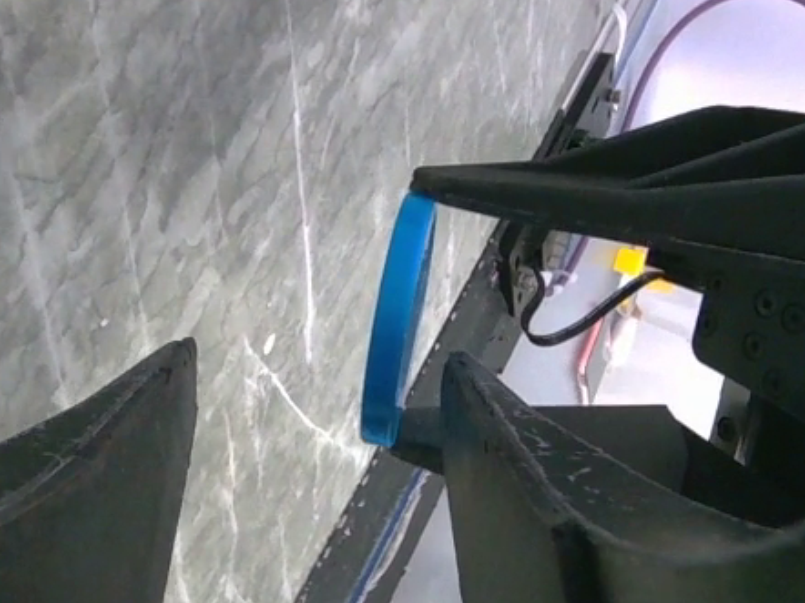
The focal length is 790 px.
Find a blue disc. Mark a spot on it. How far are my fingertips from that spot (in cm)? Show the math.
Where the fingertips would meet: pixel (317, 361), depth ≈ 14.9 cm
Blue disc: pixel (407, 263), depth ≈ 14.1 cm
Forward = object depth − fingertip depth = 14.1 − 14.9 = -0.8 cm
Right of the fingertips ≈ 1.6 cm
Down from the fingertips ≈ -1.8 cm
Straight-line distance = √(forward² + right² + down²) = √((-0.8)² + 1.6² + (-1.8)²) = 2.5 cm
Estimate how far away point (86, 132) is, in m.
0.180
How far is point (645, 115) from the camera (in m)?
0.765
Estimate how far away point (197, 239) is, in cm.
22.5
